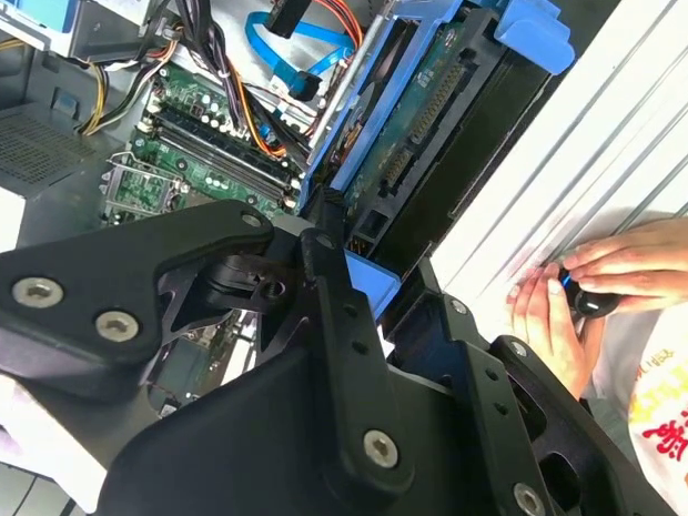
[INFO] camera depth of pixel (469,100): 11.1 centimetres
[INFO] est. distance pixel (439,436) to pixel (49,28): 29.4 centimetres
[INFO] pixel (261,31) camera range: 38.6 centimetres
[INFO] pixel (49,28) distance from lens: 24.2 centimetres
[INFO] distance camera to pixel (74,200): 37.6 centimetres
